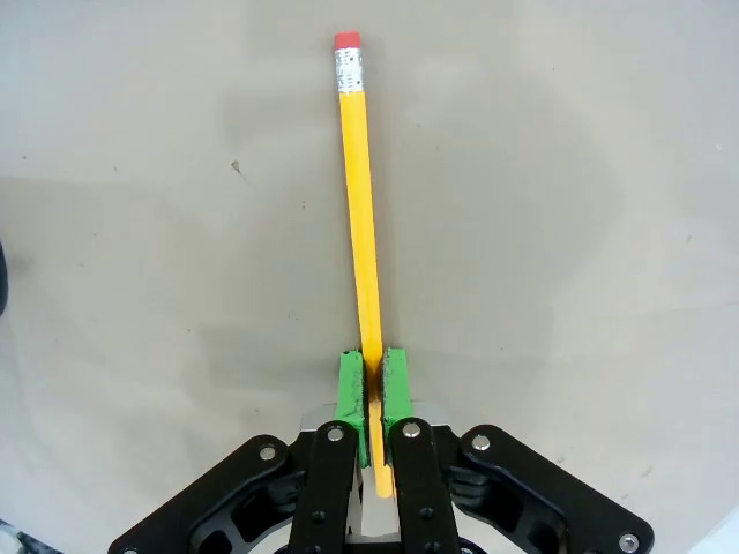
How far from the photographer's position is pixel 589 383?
16.1 cm

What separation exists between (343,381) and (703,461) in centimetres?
26.5

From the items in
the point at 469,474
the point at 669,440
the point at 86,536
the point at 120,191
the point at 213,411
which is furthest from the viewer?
the point at 86,536

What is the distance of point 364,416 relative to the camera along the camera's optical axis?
0.118 metres

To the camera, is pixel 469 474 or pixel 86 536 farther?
pixel 86 536

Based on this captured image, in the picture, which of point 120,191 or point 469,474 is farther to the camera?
point 120,191

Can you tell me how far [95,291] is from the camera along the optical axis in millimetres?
135

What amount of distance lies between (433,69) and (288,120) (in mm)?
44

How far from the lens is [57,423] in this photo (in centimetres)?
17.0

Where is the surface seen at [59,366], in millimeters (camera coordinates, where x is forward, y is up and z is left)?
(152, -36, 143)

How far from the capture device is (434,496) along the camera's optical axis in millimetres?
80

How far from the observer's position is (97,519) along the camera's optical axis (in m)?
0.218

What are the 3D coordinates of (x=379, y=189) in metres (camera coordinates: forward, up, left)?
(0.122, 0.029, -0.002)

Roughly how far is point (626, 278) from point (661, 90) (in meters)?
0.071

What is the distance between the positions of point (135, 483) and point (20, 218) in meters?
0.154

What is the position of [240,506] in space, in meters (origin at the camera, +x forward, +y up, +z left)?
(0.085, -0.051, 0.030)

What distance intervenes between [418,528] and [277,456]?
3.9cm

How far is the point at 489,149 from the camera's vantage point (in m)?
0.117

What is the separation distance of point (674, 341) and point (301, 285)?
0.162 m

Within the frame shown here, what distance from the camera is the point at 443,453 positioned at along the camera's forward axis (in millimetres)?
99

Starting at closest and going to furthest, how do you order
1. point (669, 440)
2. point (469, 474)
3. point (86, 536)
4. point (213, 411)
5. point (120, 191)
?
point (469, 474) < point (120, 191) < point (213, 411) < point (669, 440) < point (86, 536)

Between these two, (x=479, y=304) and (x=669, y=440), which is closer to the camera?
(x=479, y=304)

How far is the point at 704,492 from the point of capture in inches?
9.02
